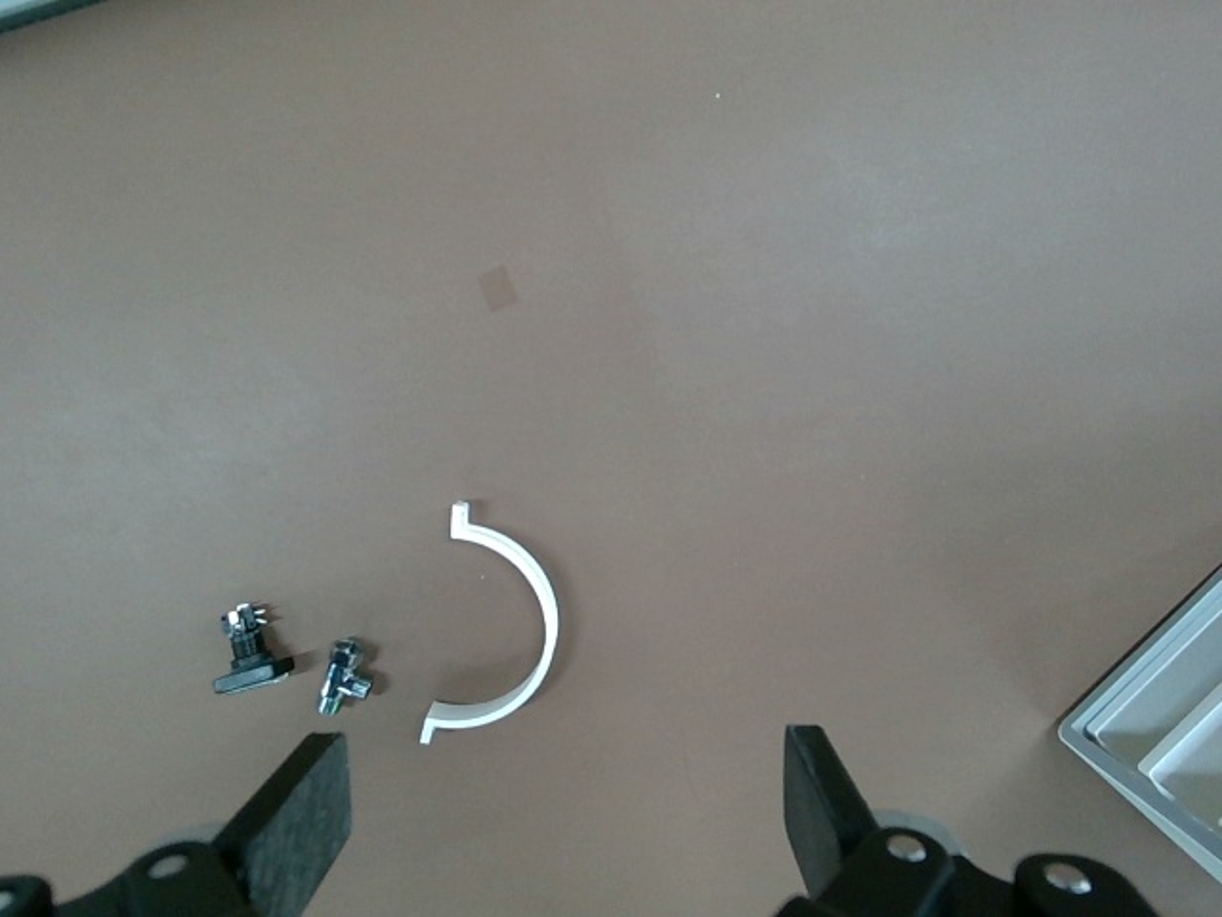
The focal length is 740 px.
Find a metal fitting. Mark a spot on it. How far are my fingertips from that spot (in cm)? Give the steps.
Where the fingertips would meet: pixel (570, 746), depth ≈ 16.4 cm
Metal fitting: pixel (348, 673), depth ≈ 58.4 cm
Ahead = object depth - fingertip depth = 58.4 - 16.4 = 42.0 cm
Right of the fingertips ≈ -20.3 cm
Down from the fingertips ≈ 10.1 cm
Distance = √(ahead² + right² + down²) = √(42.0² + (-20.3)² + 10.1²) = 47.7 cm
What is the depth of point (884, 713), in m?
0.592
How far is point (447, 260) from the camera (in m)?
0.559
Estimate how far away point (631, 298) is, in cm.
55.9
